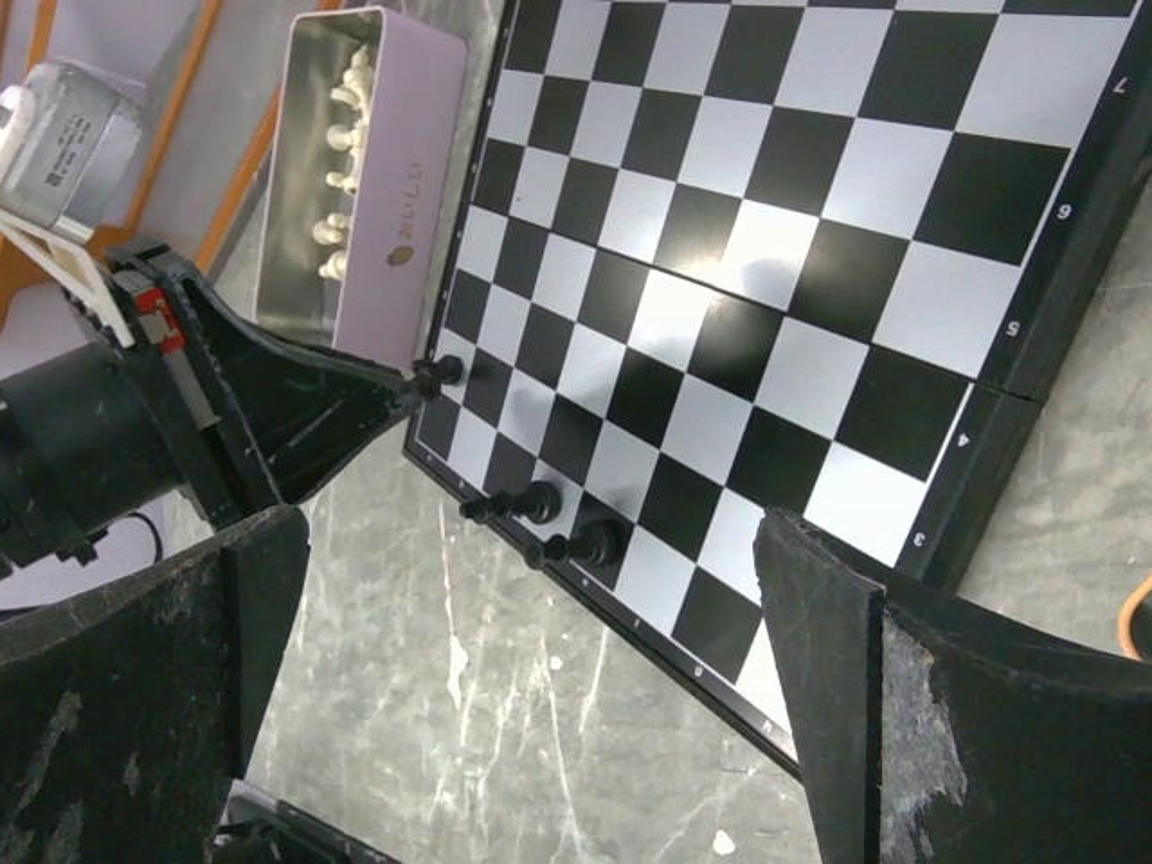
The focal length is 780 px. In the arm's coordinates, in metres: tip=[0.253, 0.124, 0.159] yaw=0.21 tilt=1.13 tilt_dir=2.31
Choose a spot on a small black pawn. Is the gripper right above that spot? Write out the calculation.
Small black pawn: at (531, 504)
Spot straight below the gripper: (863, 498)
Gap right in the picture ~ -0.144 m
Gap up in the picture ~ -0.008 m
Picture right, in the arm's axes = (cos(yaw), sin(yaw)) = (cos(0.21), sin(0.21)) = (0.978, 0.208)
Picture up, in the arm's axes = (-sin(yaw), cos(yaw)) = (-0.208, 0.978)
Move = gap right * picture right + gap up * picture up = -0.144 * (0.978, 0.208) + (-0.008) * (-0.208, 0.978) = (-0.139, -0.038) m
New position = tip + move = (0.253, 0.124) + (-0.139, -0.038) = (0.114, 0.086) m
Length of the move = sqrt((-0.139)**2 + (-0.038)**2) = 0.144 m
Lined up (within 0.02 m)? 0.144 >= 0.02, so no
